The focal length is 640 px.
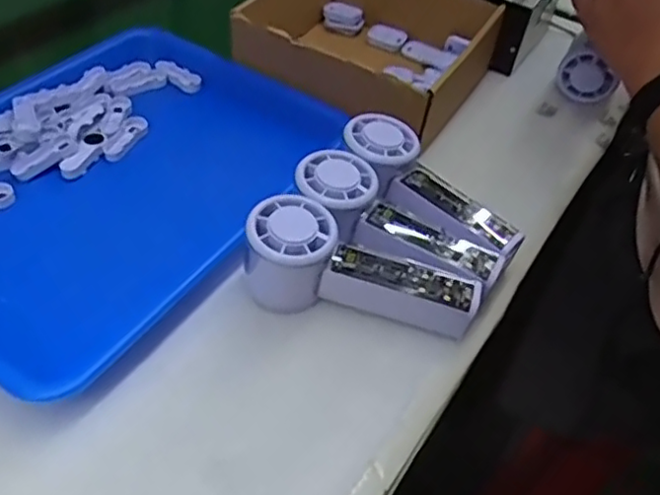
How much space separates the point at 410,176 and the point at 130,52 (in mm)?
302

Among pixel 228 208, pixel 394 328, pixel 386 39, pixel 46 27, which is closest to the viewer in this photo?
pixel 394 328

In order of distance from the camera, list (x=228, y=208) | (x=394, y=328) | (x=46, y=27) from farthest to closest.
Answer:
(x=46, y=27) → (x=228, y=208) → (x=394, y=328)

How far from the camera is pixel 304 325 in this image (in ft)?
1.391

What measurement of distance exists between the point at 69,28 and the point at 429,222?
99.7 centimetres

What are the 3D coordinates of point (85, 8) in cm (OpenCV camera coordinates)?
(-44.5, -43.5, 116.4)

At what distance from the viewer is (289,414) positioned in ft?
1.263

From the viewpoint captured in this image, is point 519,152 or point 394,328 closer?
point 394,328

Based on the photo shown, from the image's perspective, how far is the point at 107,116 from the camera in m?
0.540

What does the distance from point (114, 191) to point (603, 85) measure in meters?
0.474

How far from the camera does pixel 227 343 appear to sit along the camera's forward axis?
1.337 ft

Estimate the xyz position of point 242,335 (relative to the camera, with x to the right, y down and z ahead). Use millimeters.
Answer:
(-57, 57, 414)

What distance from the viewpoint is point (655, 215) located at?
2.015 feet

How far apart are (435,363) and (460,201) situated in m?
0.123

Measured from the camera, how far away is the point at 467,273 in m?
0.420

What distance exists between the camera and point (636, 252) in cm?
62.0

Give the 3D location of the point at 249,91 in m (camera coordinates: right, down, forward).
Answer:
(-0.074, -0.143, 0.586)

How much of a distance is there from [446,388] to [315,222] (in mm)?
135

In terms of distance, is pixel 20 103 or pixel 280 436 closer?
pixel 280 436

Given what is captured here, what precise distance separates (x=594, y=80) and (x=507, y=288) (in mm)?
293

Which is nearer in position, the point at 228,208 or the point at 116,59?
the point at 228,208

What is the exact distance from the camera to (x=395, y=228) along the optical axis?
43.3 cm

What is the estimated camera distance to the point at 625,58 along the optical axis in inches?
25.74
